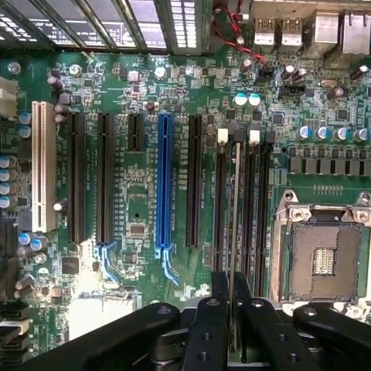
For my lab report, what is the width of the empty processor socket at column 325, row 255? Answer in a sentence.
My estimate is 1.9 inches.

